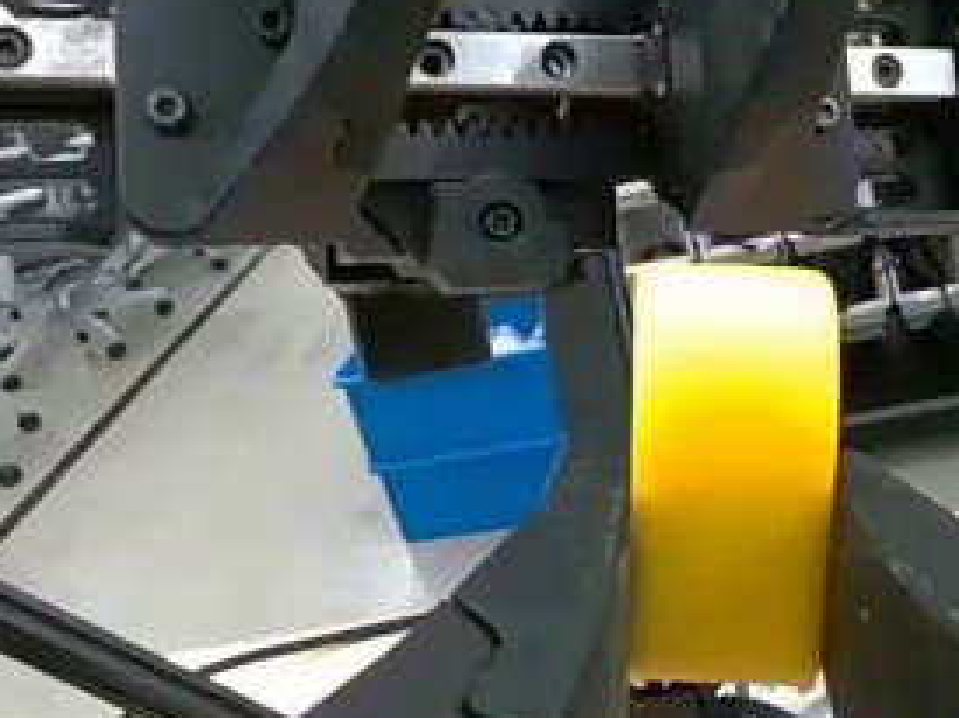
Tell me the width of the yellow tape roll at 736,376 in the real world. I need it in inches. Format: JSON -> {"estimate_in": 0.7}
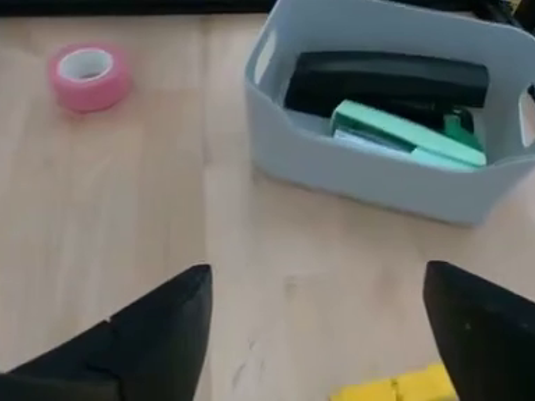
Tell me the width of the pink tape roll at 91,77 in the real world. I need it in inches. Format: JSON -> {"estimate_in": 2.4}
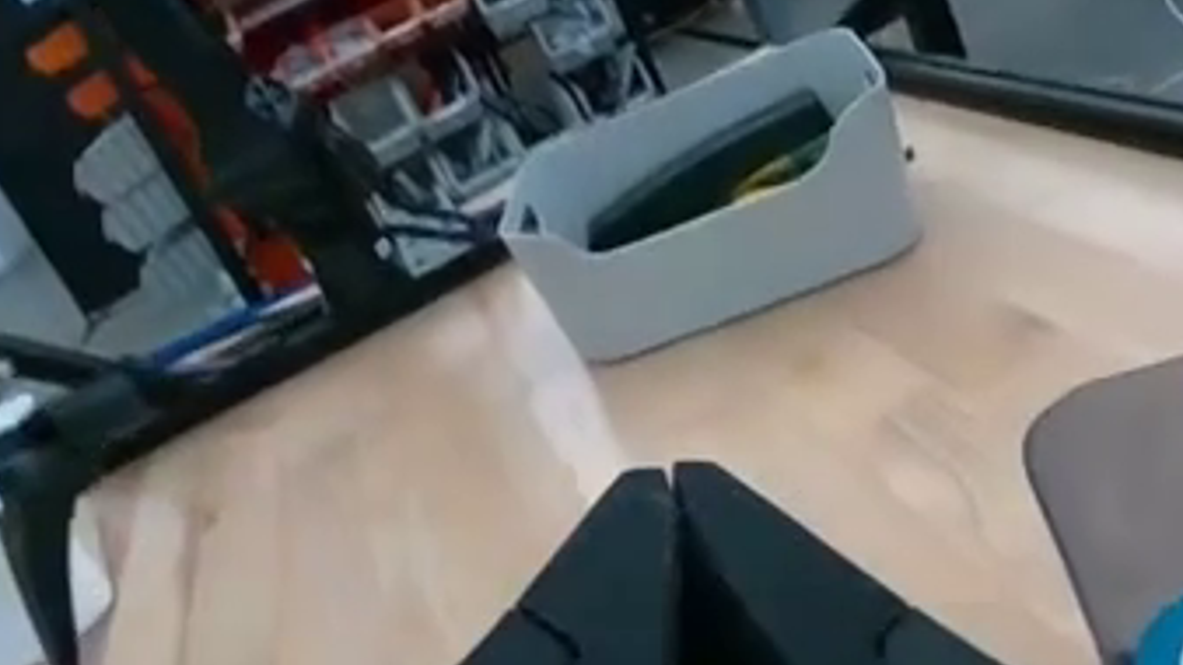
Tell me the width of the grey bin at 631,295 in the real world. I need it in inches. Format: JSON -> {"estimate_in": 7.2}
